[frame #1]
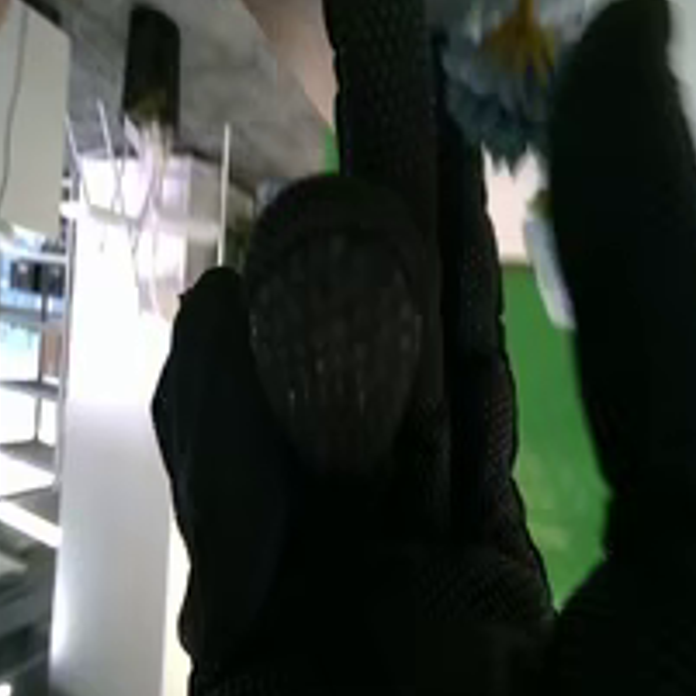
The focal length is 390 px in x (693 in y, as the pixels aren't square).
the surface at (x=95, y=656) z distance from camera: 2.66 m.
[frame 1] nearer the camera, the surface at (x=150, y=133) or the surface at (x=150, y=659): The surface at (x=150, y=133).
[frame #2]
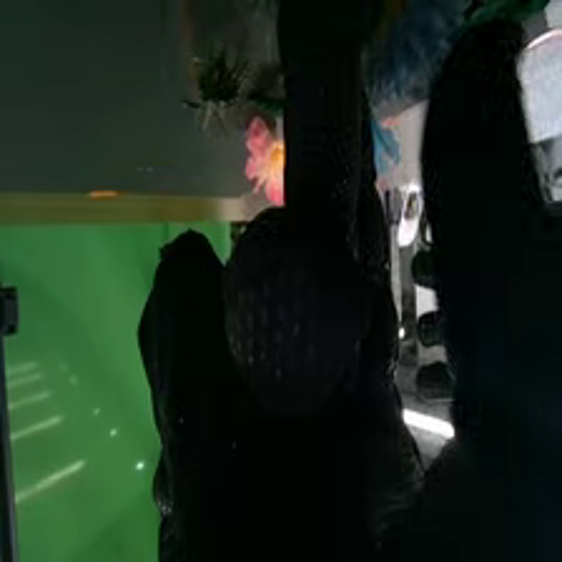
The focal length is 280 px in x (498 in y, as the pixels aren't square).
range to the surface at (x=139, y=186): 0.27 m.
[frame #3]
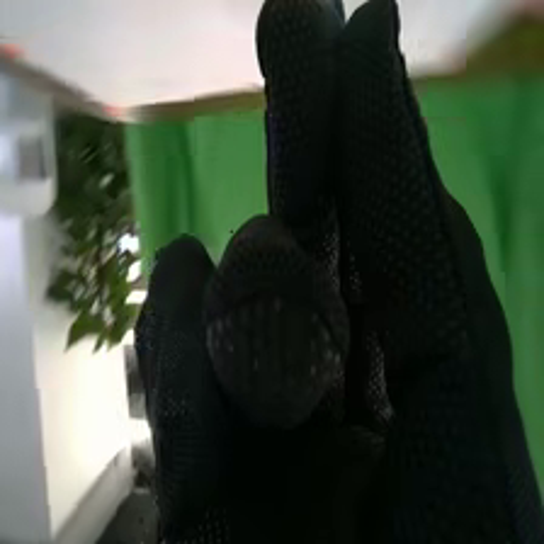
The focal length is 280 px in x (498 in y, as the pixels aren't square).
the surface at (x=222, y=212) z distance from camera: 1.18 m.
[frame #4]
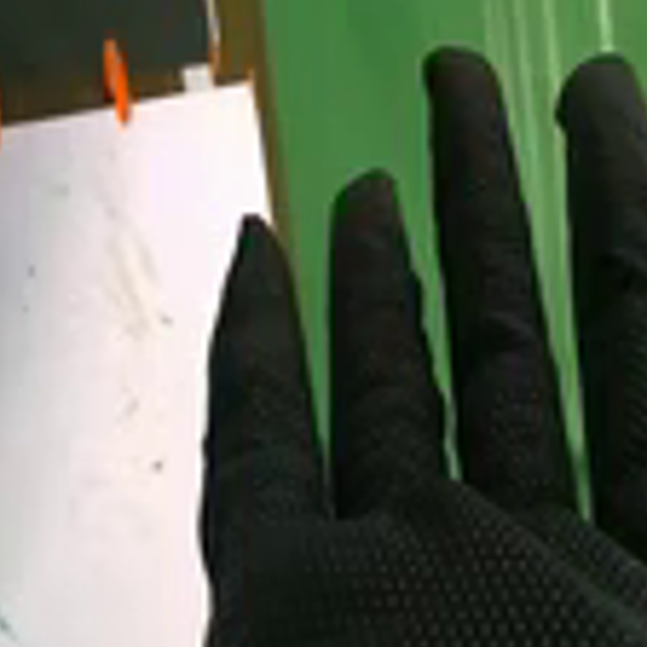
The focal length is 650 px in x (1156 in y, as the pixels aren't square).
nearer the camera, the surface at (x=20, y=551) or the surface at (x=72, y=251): The surface at (x=20, y=551).
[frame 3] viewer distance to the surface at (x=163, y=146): 1.21 m.
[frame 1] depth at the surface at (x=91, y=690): 2.66 m.
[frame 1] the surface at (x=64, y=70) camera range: 1.77 m.
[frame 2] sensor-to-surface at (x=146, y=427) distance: 1.22 m.
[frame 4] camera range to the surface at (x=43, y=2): 0.26 m.
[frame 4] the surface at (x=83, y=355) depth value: 0.26 m.
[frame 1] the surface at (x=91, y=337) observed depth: 2.74 m.
